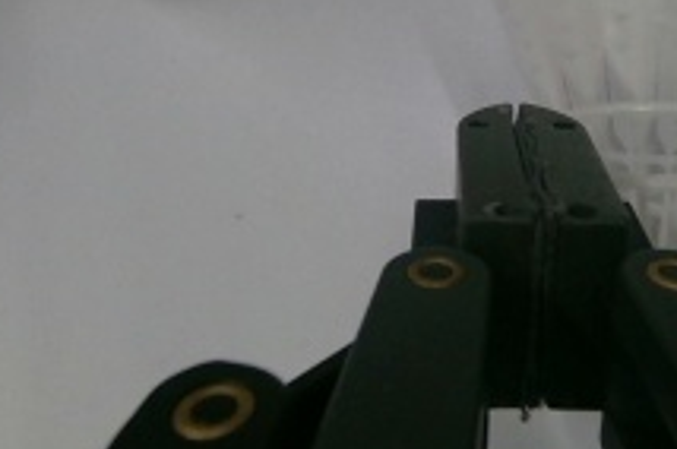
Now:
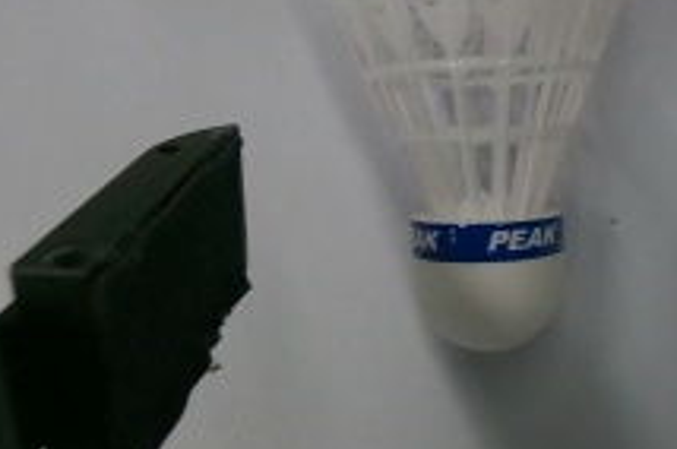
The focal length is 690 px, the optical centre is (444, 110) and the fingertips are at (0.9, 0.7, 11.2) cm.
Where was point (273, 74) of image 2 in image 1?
[404, 131]
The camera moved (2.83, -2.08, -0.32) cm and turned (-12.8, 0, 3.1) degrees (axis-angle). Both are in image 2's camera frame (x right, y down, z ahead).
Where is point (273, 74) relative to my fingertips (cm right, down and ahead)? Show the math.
In image 1: (404, 131)
Lens distortion: small
With the camera's turn undone = (404, 131) rotated by (12.8, 0, -3.1) degrees = (400, -23)
Parallax in x = 400 - 273 = 127 px
Pixels from centre = 400 - 444 = -44 px
Depth = (focal length * move right - pixels from centre * move ahead) / parallax = (690 * 2.83 - (-44) * (-0.32)) / 127 = (1952.7 - 14.08) / 127 = 1938.62 / 127 = 15.3 cm
Right of the camera = (x - centre x) * depth / focal length = (273 - 444) * 15.3 / 690 = -3.8 cm
Down from the camera = (y - centre y) * depth / focal length = (74 - 110) * 15.3 / 690 = -0.8 cm
Offset = (right, down, depth) - fingertips = (-3.8, -0.8, 15.3) - (0.9, 0.7, 11.2) = (-4.7, -1.5, 4.1) cm
If I closed now, would that point be between the fingertips? no
